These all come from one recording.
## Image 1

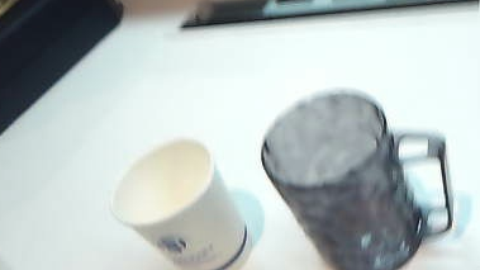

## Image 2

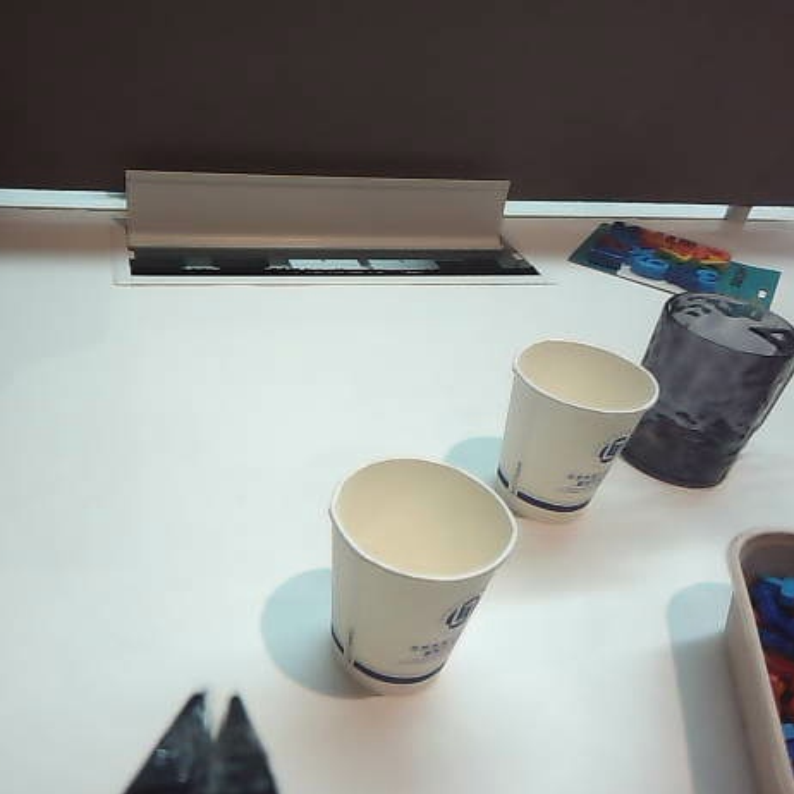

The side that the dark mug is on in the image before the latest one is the right.
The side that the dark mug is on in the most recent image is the right.
